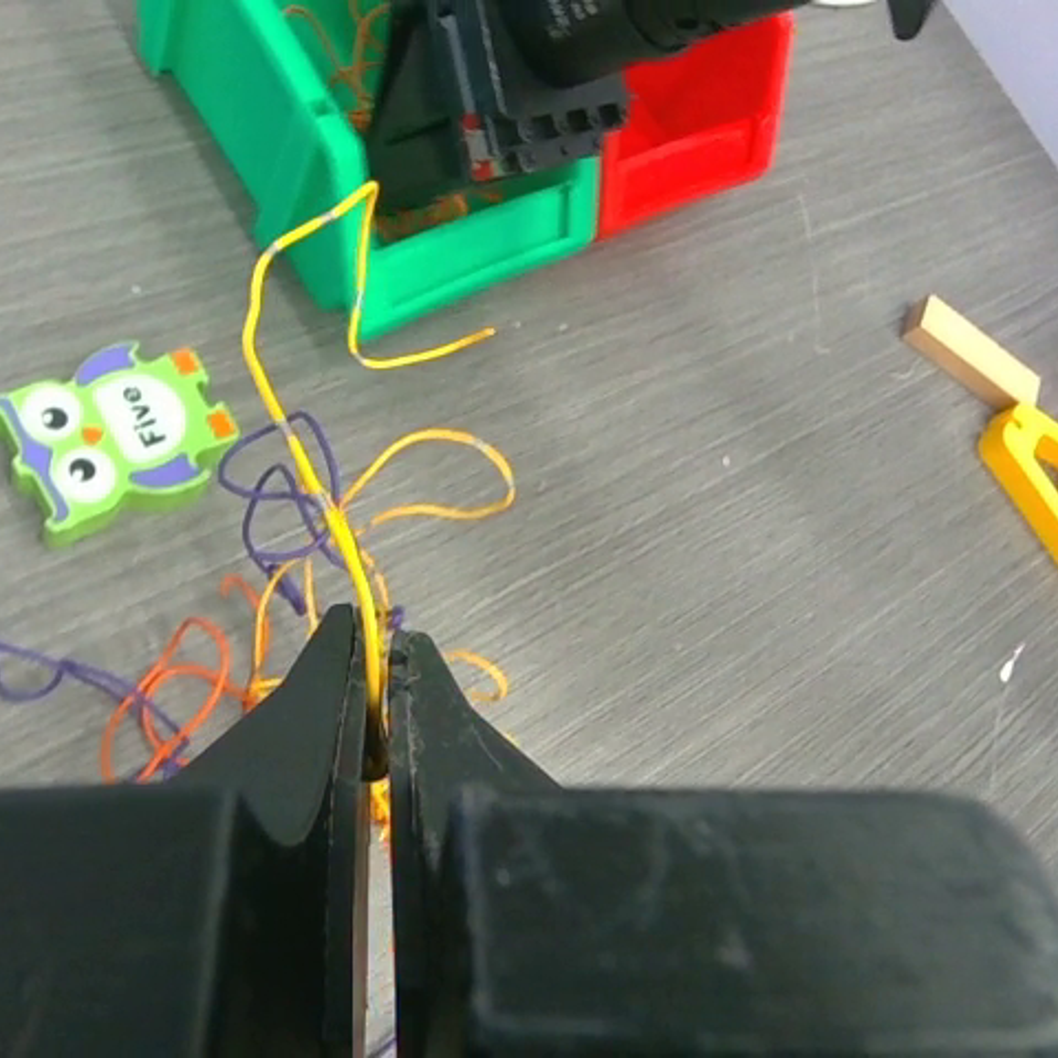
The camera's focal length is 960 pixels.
I'm curious how wide the owl block located at (117, 435) is. [metres]

0.066 meters.

What's the depth to the owl block located at (117, 435)? [metres]

0.300 meters.

What's the distance from my viewpoint to the small wooden block located at (935, 331)? [metres]

0.471 meters.

